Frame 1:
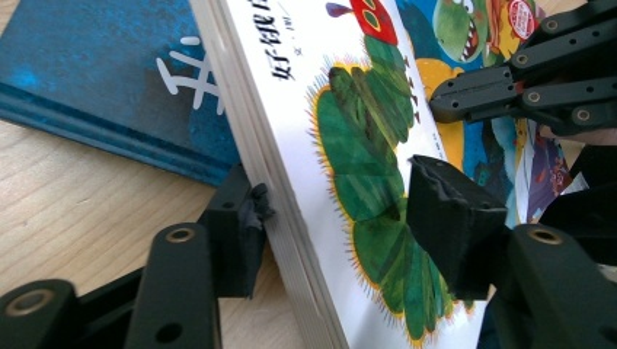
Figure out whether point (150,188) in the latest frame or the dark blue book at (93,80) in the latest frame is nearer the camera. That's the dark blue book at (93,80) in the latest frame.
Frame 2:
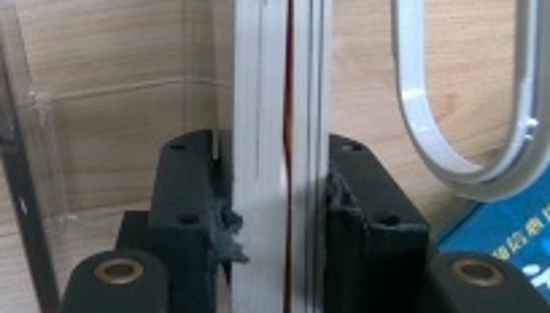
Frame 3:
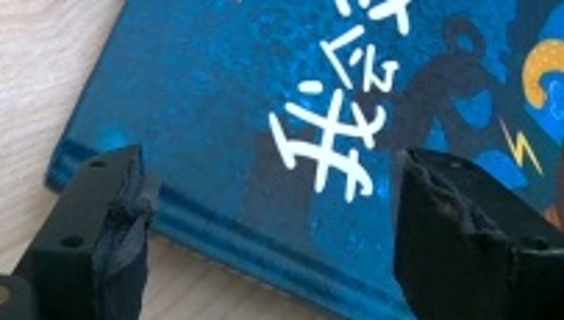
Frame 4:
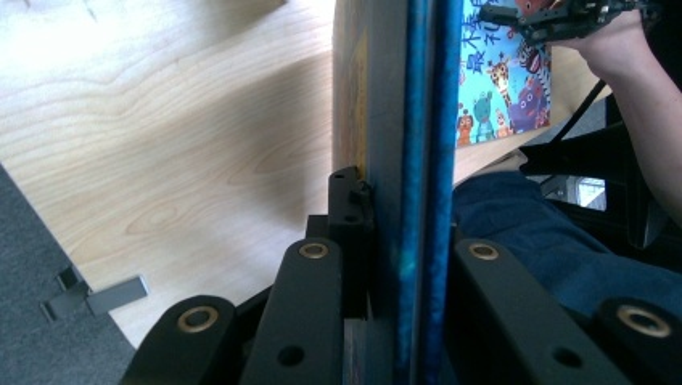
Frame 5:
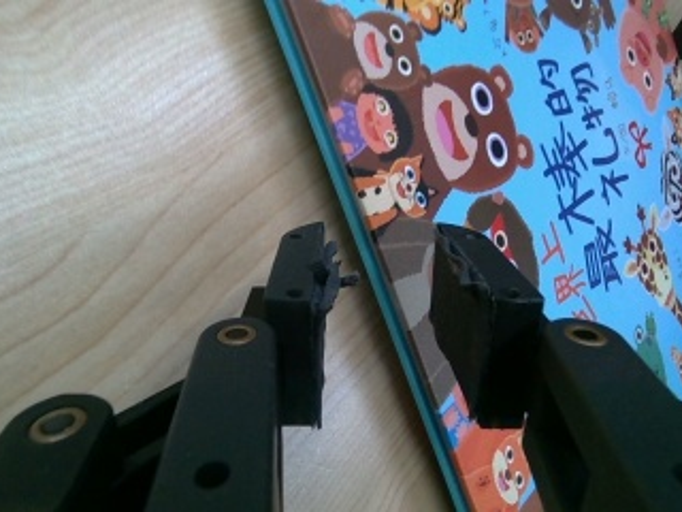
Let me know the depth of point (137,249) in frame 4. 31.5 centimetres.
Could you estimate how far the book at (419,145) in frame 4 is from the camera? Maybe 6.3 centimetres.
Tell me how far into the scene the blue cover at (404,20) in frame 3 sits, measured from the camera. That's 18.5 centimetres.
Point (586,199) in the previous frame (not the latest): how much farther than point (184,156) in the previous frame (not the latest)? That's about 139.9 centimetres.
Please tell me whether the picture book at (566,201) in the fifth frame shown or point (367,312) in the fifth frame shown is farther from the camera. The picture book at (566,201) in the fifth frame shown.
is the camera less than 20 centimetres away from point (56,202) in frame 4 no
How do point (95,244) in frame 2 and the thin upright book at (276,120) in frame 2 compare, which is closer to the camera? the thin upright book at (276,120) in frame 2
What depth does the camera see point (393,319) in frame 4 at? It's 7.0 centimetres away.
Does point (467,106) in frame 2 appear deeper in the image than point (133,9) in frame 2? yes
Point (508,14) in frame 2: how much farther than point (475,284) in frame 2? About 17.3 centimetres further away.
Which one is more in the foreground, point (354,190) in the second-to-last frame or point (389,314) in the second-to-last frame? point (389,314) in the second-to-last frame
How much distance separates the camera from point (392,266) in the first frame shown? Its depth is about 12.8 centimetres.
